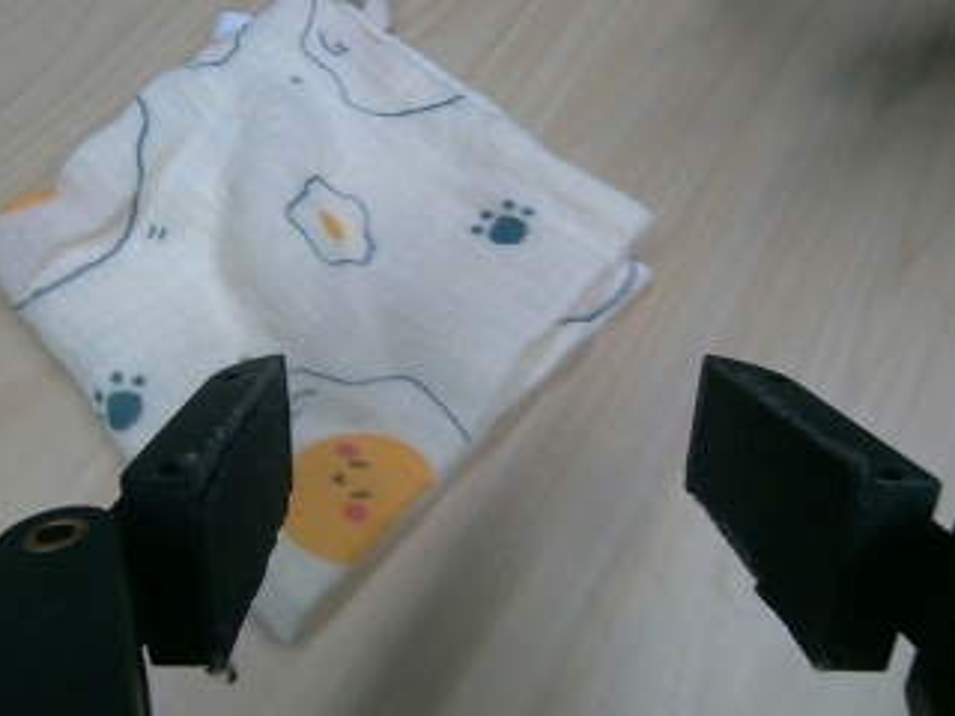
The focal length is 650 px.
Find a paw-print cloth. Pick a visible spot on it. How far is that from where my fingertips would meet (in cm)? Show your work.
Where the fingertips would meet: at (491, 401), depth ≈ 11.4 cm
Paw-print cloth: at (314, 213), depth ≈ 18.7 cm
Ahead = object depth − fingertip depth = 18.7 − 11.4 = 7.3 cm
Right of the fingertips ≈ -4.4 cm
Down from the fingertips ≈ -4.9 cm
Straight-line distance = √(ahead² + right² + down²) = √(7.3² + (-4.4)² + (-4.9)²) = 9.8 cm
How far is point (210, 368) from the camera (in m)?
0.170
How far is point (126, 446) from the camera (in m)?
0.163
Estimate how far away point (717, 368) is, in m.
0.090
